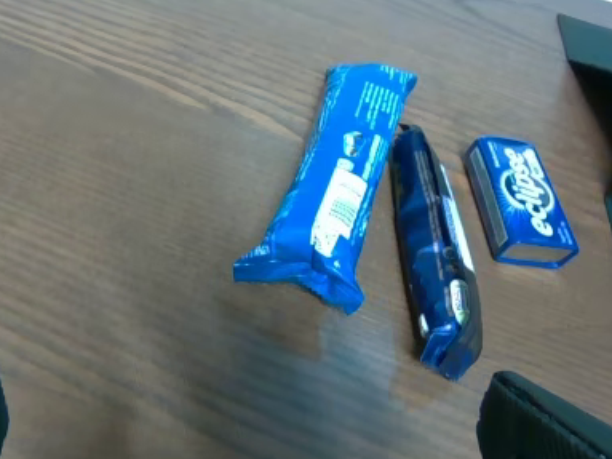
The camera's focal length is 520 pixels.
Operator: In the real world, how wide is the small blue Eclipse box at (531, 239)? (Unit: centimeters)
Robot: 4.3 cm
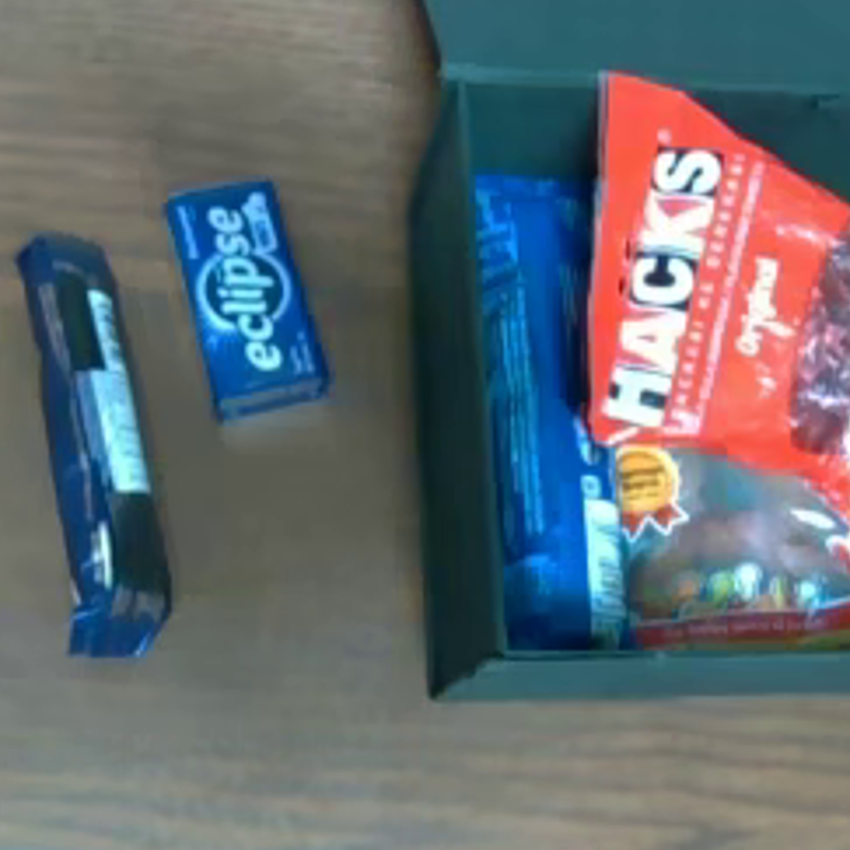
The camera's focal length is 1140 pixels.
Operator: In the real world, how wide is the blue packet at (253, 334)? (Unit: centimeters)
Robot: 3.6 cm
